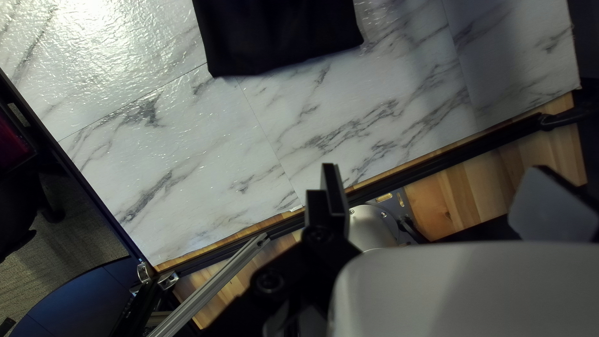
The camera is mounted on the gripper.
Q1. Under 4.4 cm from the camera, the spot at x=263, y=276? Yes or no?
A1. No

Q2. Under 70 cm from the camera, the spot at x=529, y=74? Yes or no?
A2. Yes

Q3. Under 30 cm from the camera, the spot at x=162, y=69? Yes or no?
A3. No

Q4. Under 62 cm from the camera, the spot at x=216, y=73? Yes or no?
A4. Yes

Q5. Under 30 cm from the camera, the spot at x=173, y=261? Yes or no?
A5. No

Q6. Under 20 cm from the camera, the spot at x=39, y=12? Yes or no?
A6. No

